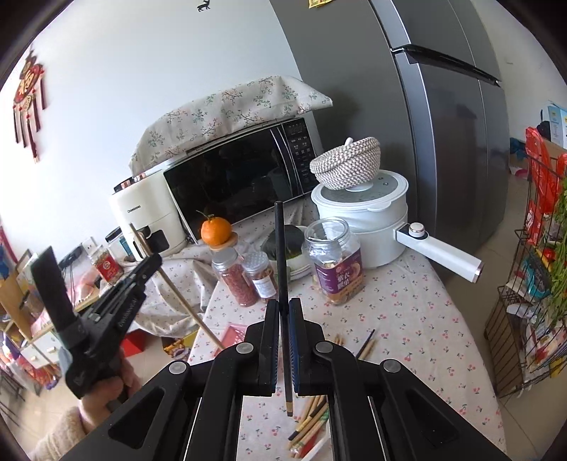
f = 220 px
lens-to-point at 304,380 distance	6.9 cm
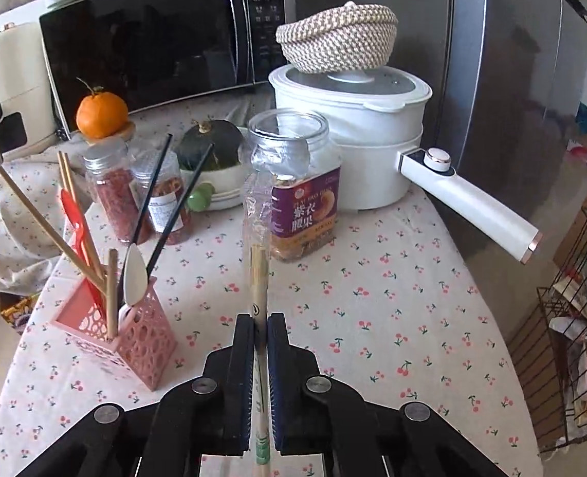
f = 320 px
lens-to-point at 184,363 distance	29.1 cm
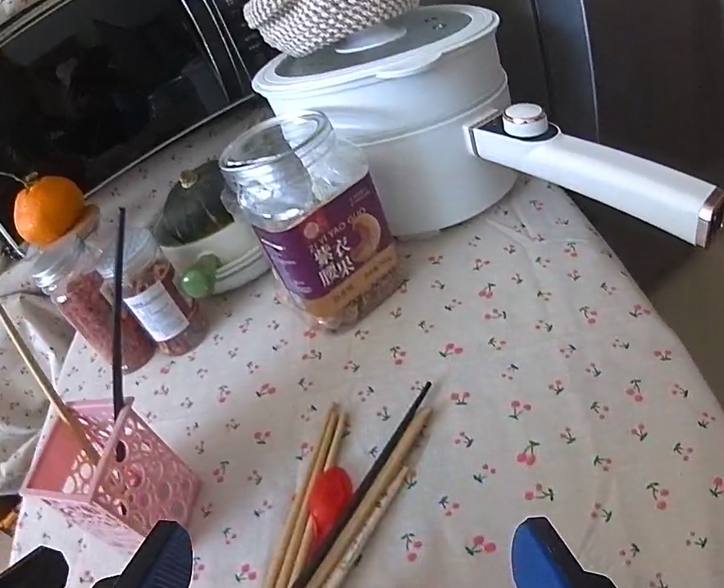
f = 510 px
lens-to-point at 293,365 distance	41.1 cm
